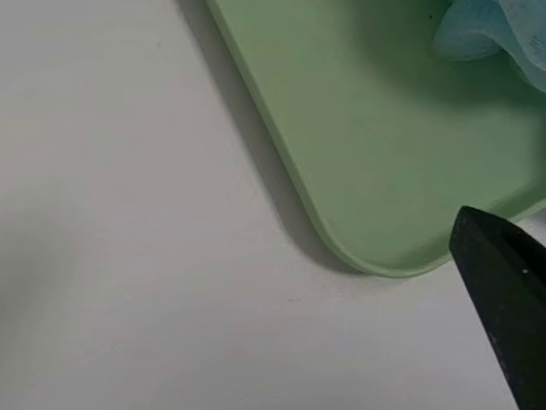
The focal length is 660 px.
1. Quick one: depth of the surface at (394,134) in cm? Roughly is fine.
27 centimeters.
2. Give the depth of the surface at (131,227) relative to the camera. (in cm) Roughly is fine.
23 centimeters.
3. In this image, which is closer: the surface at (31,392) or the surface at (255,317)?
The surface at (31,392).
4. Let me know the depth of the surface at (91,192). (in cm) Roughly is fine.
23 centimeters.
